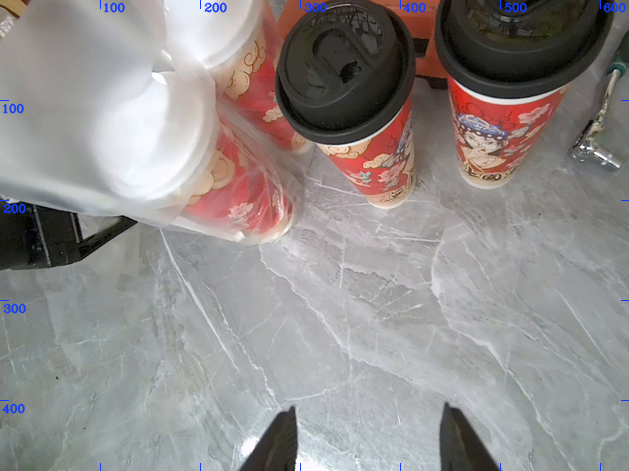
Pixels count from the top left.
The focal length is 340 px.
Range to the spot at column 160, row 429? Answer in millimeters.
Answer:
The depth is 391 mm.
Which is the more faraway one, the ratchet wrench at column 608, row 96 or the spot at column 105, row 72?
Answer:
The ratchet wrench at column 608, row 96 is further away.
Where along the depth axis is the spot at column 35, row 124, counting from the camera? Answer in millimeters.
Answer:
About 174 mm from the camera.
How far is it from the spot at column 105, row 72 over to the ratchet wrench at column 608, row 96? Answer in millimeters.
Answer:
About 387 mm.
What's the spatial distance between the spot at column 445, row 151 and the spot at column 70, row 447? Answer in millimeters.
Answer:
Looks like 533 mm.
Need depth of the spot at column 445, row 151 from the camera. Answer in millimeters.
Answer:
Close to 341 mm.
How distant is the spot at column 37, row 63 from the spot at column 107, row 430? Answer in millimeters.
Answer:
They're about 396 mm apart.
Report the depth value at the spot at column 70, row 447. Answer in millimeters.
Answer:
Looks like 431 mm.
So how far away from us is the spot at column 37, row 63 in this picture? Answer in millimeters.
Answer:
About 158 mm from the camera.
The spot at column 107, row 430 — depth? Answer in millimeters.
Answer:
About 417 mm from the camera.
